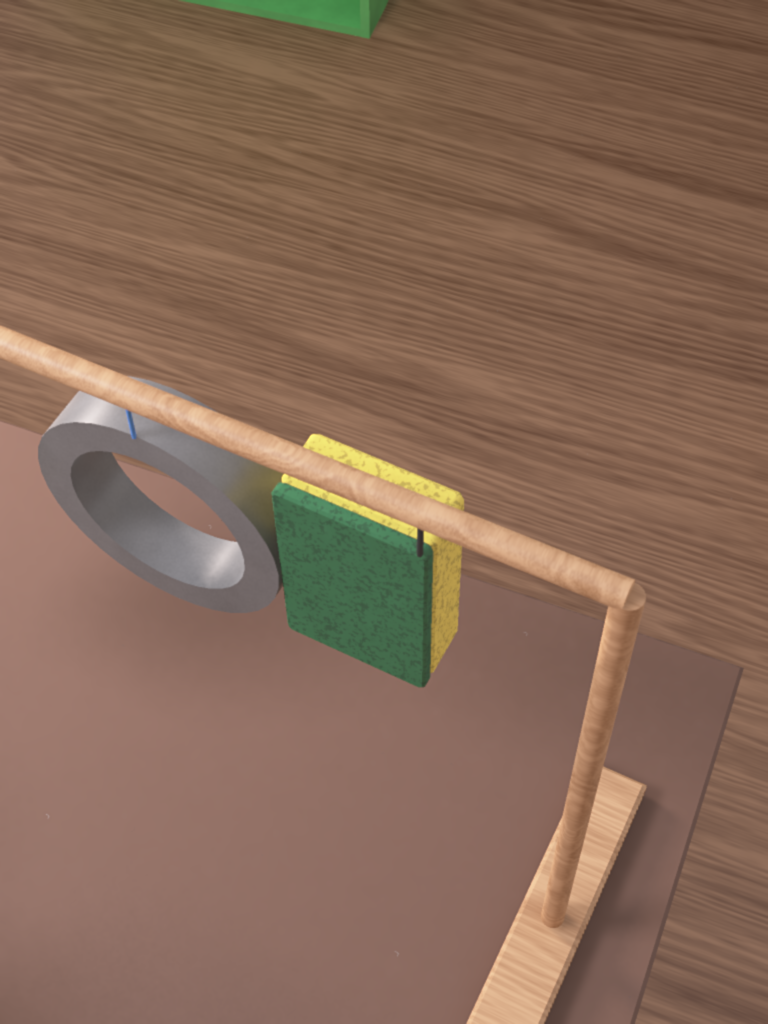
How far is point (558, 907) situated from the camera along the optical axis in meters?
0.674

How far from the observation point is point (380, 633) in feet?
1.846

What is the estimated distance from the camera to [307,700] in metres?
0.775

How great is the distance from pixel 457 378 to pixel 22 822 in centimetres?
125.7

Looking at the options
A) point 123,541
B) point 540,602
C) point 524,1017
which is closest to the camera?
point 123,541

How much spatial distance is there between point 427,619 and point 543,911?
21.1 cm

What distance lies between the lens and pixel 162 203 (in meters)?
2.105

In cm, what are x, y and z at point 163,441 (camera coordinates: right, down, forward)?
(-7.6, -2.4, 53.6)

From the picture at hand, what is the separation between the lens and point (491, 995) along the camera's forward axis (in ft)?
2.226

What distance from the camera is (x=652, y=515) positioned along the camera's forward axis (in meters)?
1.808

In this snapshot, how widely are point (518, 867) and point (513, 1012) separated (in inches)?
2.85

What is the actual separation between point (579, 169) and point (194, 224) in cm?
53.5

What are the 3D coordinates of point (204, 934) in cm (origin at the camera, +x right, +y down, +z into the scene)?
(-8.2, 19.3, 70.7)

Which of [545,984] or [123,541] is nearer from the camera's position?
[123,541]

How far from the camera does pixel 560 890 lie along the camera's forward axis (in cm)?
65.7

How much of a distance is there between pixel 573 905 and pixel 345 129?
5.431 feet

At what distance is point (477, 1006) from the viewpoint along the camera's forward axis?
67.6 cm

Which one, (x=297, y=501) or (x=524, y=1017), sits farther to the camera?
(x=524, y=1017)

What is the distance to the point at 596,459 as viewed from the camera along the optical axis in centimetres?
185.5

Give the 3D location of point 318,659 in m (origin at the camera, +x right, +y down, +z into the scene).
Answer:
(-0.033, 0.075, 0.788)

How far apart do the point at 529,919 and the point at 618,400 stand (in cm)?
127.0

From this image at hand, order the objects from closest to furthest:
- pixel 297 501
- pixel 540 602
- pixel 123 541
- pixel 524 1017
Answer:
pixel 297 501 < pixel 123 541 < pixel 524 1017 < pixel 540 602
